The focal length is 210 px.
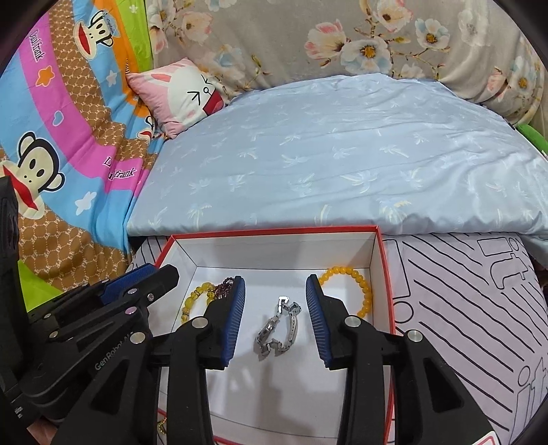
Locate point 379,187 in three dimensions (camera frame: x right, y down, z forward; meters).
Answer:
(0.133, -0.054, 0.244)

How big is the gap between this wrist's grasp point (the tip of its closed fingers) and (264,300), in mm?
100

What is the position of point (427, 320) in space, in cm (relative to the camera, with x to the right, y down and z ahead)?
(14.8, 8.7, 15.4)

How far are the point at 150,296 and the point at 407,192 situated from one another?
28.2 cm

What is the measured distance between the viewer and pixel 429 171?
246mm

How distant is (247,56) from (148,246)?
85.7 centimetres

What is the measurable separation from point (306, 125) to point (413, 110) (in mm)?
335

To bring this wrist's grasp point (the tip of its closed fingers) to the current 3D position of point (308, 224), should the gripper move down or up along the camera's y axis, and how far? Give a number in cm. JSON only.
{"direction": "up", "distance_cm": 4.4}

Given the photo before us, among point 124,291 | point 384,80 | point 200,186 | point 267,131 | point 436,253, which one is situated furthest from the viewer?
point 384,80

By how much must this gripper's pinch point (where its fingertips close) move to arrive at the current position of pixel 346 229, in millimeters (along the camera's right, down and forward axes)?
(63, -37, 53)

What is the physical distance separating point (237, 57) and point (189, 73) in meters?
0.216

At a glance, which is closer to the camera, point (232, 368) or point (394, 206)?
point (232, 368)

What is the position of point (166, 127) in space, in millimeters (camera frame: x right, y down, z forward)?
(-404, -384, 651)

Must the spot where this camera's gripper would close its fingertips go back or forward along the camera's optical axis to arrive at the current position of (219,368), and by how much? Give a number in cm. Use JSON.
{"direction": "back", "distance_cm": 6.5}

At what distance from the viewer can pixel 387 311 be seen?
4.94 inches

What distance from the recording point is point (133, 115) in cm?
55.0

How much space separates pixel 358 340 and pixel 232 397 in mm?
161

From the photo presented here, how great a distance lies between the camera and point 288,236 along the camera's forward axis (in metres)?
0.201

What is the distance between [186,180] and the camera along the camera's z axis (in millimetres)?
383

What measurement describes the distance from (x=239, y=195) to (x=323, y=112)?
0.373m

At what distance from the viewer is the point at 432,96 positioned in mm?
507

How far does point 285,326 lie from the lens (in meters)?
0.191

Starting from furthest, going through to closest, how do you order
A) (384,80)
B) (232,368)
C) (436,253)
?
(384,80) → (436,253) → (232,368)

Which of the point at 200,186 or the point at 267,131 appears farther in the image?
the point at 267,131

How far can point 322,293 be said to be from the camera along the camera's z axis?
3.90 inches

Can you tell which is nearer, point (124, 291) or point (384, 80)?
point (124, 291)

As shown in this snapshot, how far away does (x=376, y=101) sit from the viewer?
504mm
